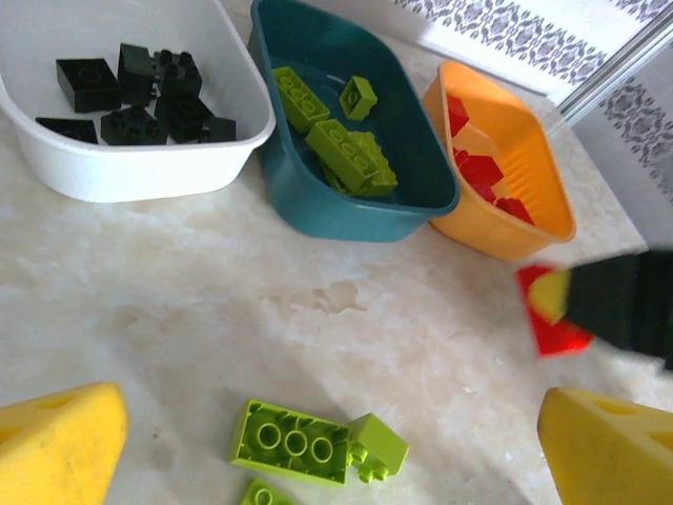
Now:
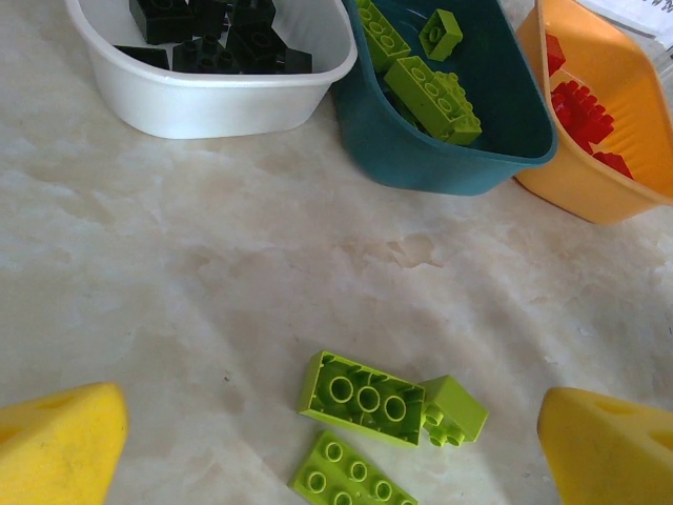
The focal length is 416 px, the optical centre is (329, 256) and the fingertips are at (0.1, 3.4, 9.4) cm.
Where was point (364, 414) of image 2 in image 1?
[292, 458]
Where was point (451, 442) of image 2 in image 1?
[377, 478]
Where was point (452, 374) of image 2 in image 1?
[376, 411]
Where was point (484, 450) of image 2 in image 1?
[410, 483]
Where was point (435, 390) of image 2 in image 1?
[359, 429]
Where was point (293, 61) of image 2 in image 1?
[218, 128]
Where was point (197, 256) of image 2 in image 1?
[125, 315]
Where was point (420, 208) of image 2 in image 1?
[343, 257]
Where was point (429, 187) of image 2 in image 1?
[351, 237]
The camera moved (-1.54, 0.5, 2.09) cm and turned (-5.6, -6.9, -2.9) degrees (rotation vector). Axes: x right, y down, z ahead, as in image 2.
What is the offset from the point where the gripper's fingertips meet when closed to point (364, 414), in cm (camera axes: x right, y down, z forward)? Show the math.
Same point in image 1: (292, 458)
Lens distortion: small
Without the rotation = (292, 458) rotated by (5.6, 6.9, 2.9) degrees = (334, 408)
Shift in x = 334 − 364 = -30 px
Pixels from centre = 334 − 329 = 5 px
Depth = (focal length × move right − pixels from centre × move ahead) / shift = (416 × (-1.54) − 5 × 2.09) / (-30) = (-640.64 − 10.45) / (-30) = -651.09 / (-30) = 21.7 cm
Right of the camera = (x − centre x) × depth / focal length = (364 − 329) × 21.7 / 416 = 1.8 cm
Down from the camera = (y − centre y) × depth / focal length = (414 − 256) × 21.7 / 416 = 8.2 cm
Offset = (right, down, depth) − fingertips = (1.8, 8.2, 21.7) − (0.1, 3.4, 9.4) = (1.7, 4.8, 12.3) cm
If I closed now, would that point be between the fingertips? no
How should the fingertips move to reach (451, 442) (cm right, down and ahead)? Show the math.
Same point in image 1: (377, 478)
Lens distortion: small
Without the rotation = (377, 478) rotated by (5.6, 6.9, 2.9) degrees = (415, 435)
Shift in x = 415 − 451 = -36 px
Pixels from centre = 415 − 329 = 86 px
Depth = (focal length × move right − pixels from centre × move ahead) / shift = (416 × (-1.54) − 86 × 2.09) / (-36) = (-640.64 − 179.74) / (-36) = -820.38 / (-36) = 22.8 cm
Right of the camera ≈ 6.8 cm
Down from the camera ≈ 10.3 cm
Offset = (right, down, depth) − fingertips = (6.8, 10.3, 22.8) − (0.1, 3.4, 9.4) = (6.7, 6.9, 13.4) cm
If I closed now, would that point be between the fingertips? no
